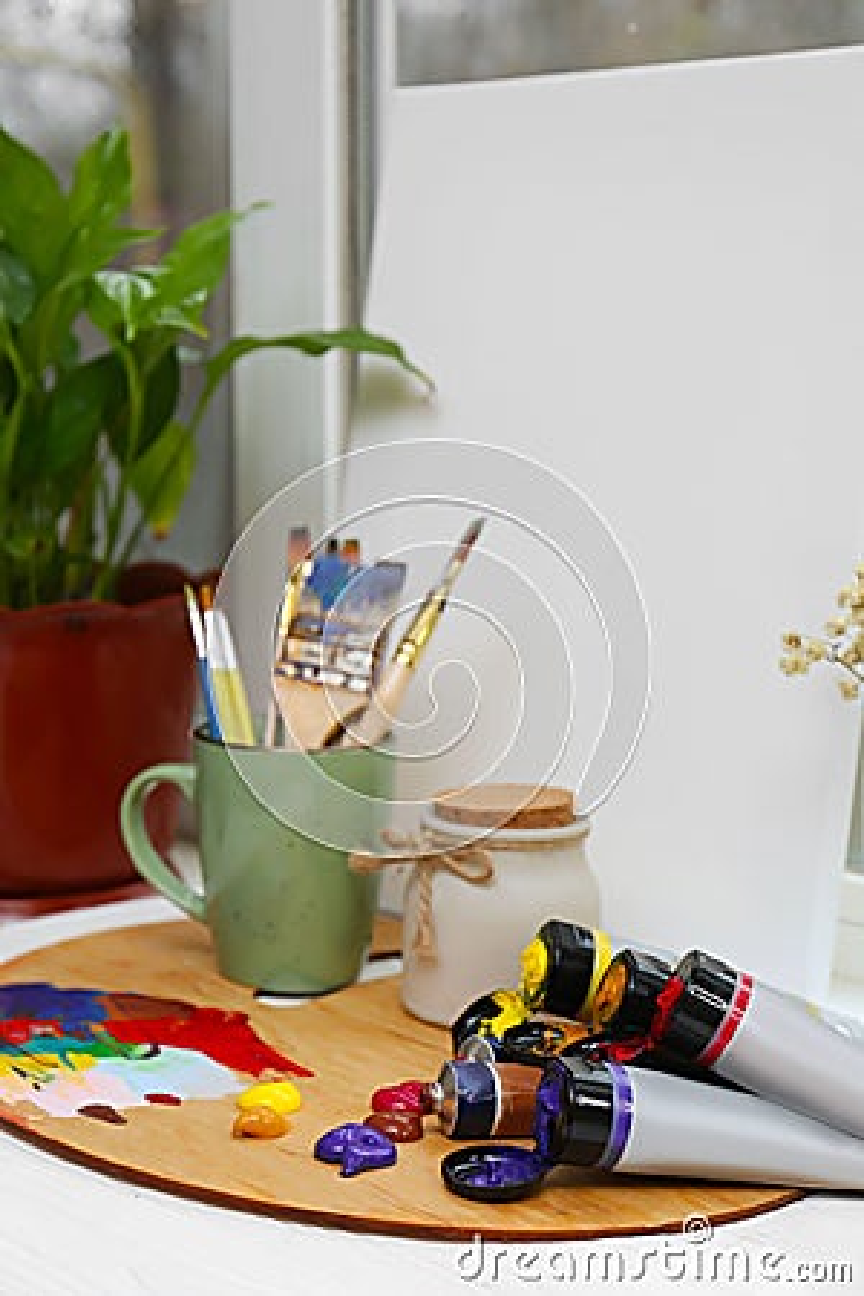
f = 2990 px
### Estimate the distance between the camera and the paintbrush located at (407, 655). Reply in plain English.
Estimated at 1.208 m.

### Estimate the true distance between the paint tube located at (568, 969) and the paintbrush located at (407, 655). Reply in plain English.
Close to 0.180 m.

### Between the point at (387, 937) and the paint tube located at (568, 969), which is at greater depth? Reply in plain English.
The point at (387, 937) is more distant.

### The point at (326, 1081) — depth? Reply in plain English.
The camera is 1.107 m from the point at (326, 1081).

### how about the green ceramic mug, is it farther than 0.7 m from the camera
(Y/N)
Y.

### Any idea how far the twine bow on jar located at (427, 868) is from the glass jar located at (488, 891)? Reply in plain English.
I'd say 0.029 m.

### Tell me the distance from the camera to the glass jar located at (488, 891). Reply in plain English.
I'd say 1.150 m.

